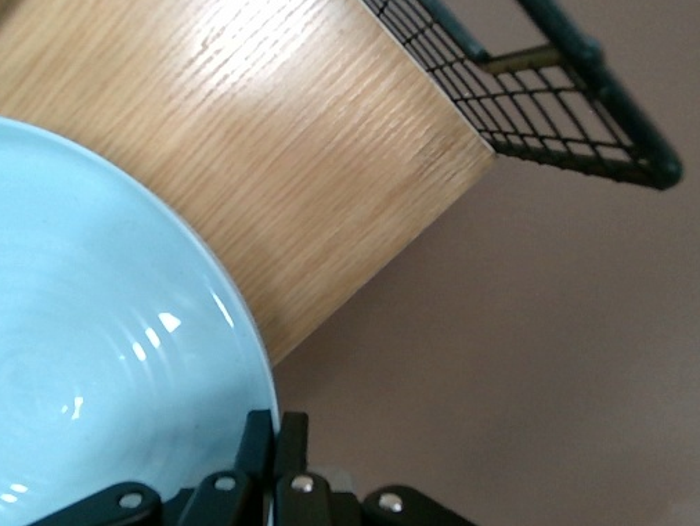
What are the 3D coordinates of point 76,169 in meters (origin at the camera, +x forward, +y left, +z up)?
(0.150, 0.080, 0.027)

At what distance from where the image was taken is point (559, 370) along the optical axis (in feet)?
1.265

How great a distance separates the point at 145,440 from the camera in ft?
0.580

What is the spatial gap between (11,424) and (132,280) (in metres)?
0.076

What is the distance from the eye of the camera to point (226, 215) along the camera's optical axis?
18.2 cm

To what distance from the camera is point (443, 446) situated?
1.304 ft

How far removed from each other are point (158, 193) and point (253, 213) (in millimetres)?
33

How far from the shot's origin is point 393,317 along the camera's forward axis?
1.207ft

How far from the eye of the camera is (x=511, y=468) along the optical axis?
40.6cm

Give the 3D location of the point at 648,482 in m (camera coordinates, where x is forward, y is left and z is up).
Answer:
(0.416, -0.223, -0.164)

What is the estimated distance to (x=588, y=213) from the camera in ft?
1.166

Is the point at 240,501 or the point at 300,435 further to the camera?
the point at 300,435

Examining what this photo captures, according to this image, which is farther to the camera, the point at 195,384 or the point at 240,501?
the point at 195,384

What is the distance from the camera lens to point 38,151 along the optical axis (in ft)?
0.488

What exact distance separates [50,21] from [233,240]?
0.090m

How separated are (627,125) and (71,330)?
0.165 m

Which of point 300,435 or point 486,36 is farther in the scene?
point 486,36

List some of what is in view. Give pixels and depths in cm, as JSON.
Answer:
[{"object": "plate", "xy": [10, 360], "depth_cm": 17.4}]
